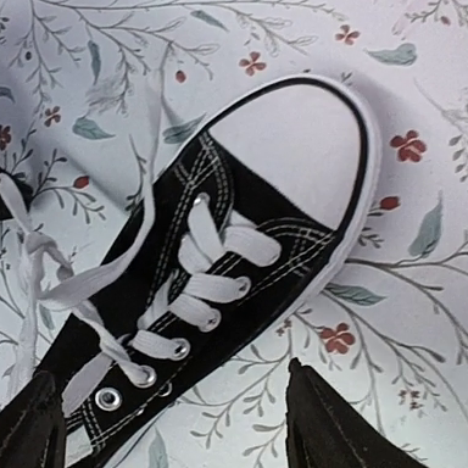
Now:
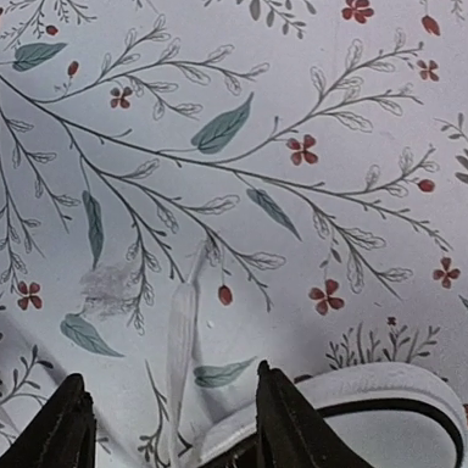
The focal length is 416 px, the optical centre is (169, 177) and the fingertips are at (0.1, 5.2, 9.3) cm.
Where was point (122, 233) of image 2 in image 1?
[112, 57]
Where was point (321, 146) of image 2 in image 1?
out of view
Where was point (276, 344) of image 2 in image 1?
[219, 101]
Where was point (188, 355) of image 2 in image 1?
[158, 121]
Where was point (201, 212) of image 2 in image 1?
[162, 31]
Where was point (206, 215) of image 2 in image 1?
[165, 32]
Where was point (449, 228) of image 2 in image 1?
[343, 6]
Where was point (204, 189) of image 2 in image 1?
[163, 18]
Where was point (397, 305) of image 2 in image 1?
[310, 61]
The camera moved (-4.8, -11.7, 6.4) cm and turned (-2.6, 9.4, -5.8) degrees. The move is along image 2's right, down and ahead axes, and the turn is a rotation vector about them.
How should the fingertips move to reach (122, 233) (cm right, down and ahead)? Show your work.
In image 1: (112, 57)
Lens distortion: small
With the camera's turn undone = (112, 57) rotated by (2.6, -9.4, 5.8) degrees = (53, 23)
Parallax in y = 23 - 233 = -210 px
Pixels from centre = 23 - 177 = -154 px
Depth = (focal length · move down - pixels from centre · move ahead) / parallax = (416 · (-11.7) - (-154) · 6.4) / (-210) = (-4867.2 - (-985.6)) / (-210) = -3881.6 / (-210) = 18.5 cm
Right of the camera = (x - centre x) · depth / focal length = (122 - 169) · 18.5 / 416 = -2.1 cm
Down from the camera = (y - centre y) · depth / focal length = (233 - 177) · 18.5 / 416 = 2.5 cm
Offset = (right, down, depth) - fingertips = (-2.1, 2.5, 18.5) - (0.1, 5.2, 9.3) = (-2.2, -2.7, 9.2) cm
Between the fingers? no
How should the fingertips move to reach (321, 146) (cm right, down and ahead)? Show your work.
In image 1: out of view, so can't triangulate
Depth by eye ≈ 16.9 cm
Right of the camera ≈ 6.5 cm
Down from the camera ≈ -1.3 cm
Offset = (right, down, depth) - fingertips = (6.5, -1.3, 16.9) - (0.1, 5.2, 9.3) = (6.4, -6.5, 7.6) cm
Between the fingers? no
